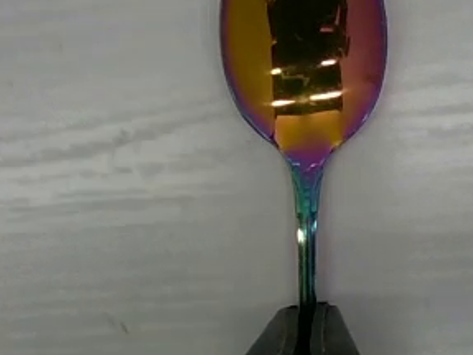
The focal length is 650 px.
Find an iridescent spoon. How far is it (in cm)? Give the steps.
Pixel: (302, 5)
Edge pixels: (233, 92), (379, 92)
Size in the image = 379 - 233 = 146 px
Physical size ~ 2.9 cm
Distance = focal length * physical size / size in the image = 650 * 2.9 / 146 = 12.9 cm
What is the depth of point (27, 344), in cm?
15.3
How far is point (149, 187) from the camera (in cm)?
14.9
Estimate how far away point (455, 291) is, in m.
0.153
